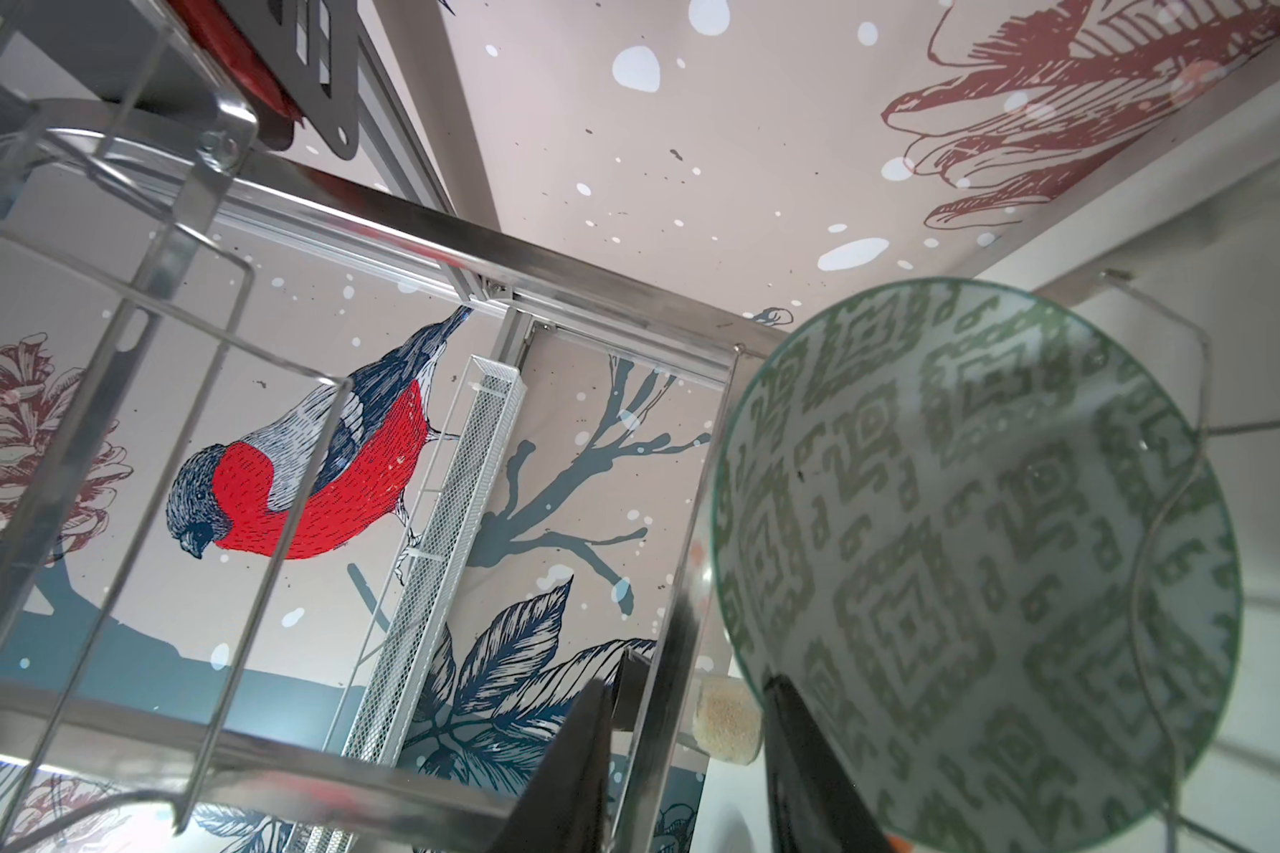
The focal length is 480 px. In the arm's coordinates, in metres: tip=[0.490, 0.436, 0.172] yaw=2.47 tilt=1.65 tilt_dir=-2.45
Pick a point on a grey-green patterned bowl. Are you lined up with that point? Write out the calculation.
Grey-green patterned bowl: at (968, 558)
Spot straight below the gripper: (1007, 812)
Offset right in the image ≈ 0.032 m (measured in the arm's xy plane; from this camera angle, the point appears left of the landing spot)
Offset up in the image ≈ 0.053 m
Image right, in the arm's axes = (cos(yaw), sin(yaw)) = (cos(2.47), sin(2.47)) = (-0.783, 0.622)
Image up, in the arm's axes = (-sin(yaw), cos(yaw)) = (-0.622, -0.783)
Move = offset right · image right + offset up · image up = 0.032 · (-0.783, 0.622) + 0.053 · (-0.622, -0.783) = (-0.058, -0.022) m
Goal = tip + move = (0.490, 0.436) + (-0.058, -0.022) = (0.432, 0.414) m
Distance to move = √((-0.058)² + (-0.022)²) = 0.062 m
Lined up (within 0.02 m)? 0.062 ≥ 0.02, so no
